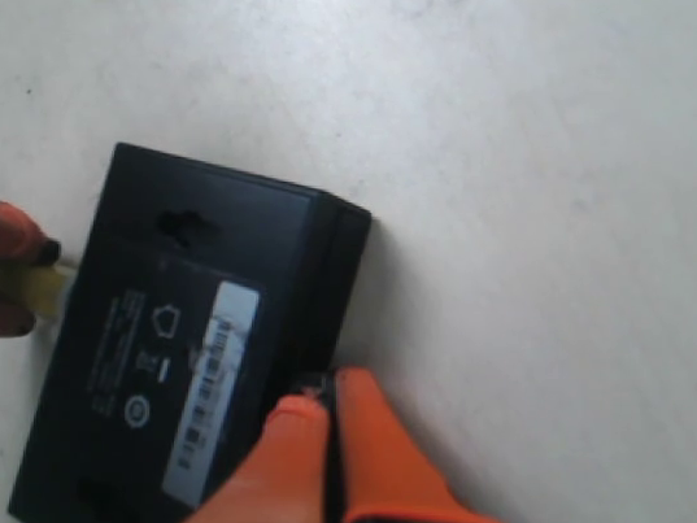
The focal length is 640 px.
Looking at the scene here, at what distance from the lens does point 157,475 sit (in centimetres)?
11.2

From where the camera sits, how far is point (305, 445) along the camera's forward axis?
0.088m

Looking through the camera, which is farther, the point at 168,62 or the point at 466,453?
the point at 168,62

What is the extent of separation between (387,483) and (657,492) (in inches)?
1.93

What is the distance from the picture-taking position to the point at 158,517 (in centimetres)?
11.2

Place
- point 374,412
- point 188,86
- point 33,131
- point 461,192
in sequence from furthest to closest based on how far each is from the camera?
point 33,131, point 188,86, point 461,192, point 374,412

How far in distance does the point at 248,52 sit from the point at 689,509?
0.406 feet

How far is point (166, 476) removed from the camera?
4.39 inches

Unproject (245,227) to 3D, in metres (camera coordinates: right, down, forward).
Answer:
(-0.018, -0.006, 0.110)

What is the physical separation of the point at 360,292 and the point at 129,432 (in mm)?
50

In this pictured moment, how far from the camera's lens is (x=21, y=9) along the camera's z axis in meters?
0.187

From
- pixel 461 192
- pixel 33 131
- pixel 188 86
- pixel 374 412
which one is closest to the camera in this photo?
pixel 374 412

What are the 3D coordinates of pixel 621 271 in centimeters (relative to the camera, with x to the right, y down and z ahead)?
(4.5, 0.2, 10.7)

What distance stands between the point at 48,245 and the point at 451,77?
102mm

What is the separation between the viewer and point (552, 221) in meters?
0.113

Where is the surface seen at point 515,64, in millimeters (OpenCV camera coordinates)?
(31, -37, 119)

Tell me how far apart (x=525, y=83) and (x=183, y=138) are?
80 millimetres

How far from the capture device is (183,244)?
11.5 cm

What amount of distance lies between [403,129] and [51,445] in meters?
0.093

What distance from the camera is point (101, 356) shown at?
0.398 feet

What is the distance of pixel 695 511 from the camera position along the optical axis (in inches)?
3.92

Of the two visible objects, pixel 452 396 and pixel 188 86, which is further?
pixel 188 86

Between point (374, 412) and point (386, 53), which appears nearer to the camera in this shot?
point (374, 412)
